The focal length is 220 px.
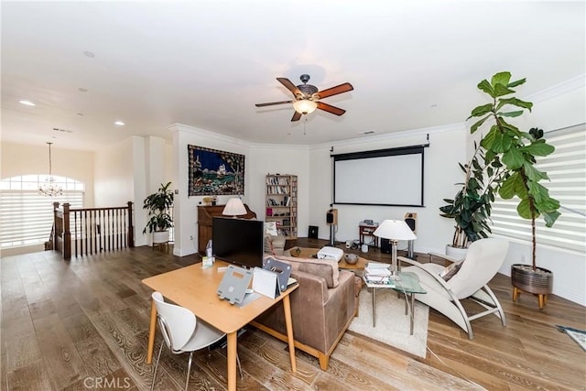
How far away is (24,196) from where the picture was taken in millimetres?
6629

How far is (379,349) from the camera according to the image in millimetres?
1993

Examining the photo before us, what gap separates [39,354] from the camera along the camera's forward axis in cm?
191

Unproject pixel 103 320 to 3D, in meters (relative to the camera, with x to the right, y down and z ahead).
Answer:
(-2.10, 1.38, 2.43)

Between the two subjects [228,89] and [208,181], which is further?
[208,181]

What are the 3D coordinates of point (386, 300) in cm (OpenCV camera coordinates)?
(122, 137, 287)

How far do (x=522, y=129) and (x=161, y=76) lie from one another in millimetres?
5161

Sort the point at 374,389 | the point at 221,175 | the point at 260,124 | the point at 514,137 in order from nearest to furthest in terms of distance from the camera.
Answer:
the point at 374,389
the point at 514,137
the point at 260,124
the point at 221,175

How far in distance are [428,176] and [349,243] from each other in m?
2.31

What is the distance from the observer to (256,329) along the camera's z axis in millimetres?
2264

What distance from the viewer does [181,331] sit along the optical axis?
136cm

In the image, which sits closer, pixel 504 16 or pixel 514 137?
pixel 504 16

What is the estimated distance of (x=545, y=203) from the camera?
2447 millimetres

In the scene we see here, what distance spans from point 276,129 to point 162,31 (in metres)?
3.15

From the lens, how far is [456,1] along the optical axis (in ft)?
5.30

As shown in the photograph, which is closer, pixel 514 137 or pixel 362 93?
pixel 514 137

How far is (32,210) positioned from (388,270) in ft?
33.2

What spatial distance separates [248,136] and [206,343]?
480 centimetres

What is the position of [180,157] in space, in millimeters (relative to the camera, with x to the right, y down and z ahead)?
(-2361, -809, 4629)

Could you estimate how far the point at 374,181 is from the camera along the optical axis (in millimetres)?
5516

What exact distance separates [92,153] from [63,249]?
4540 mm

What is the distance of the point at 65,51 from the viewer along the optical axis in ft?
7.21

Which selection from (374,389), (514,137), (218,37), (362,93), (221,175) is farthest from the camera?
(221,175)
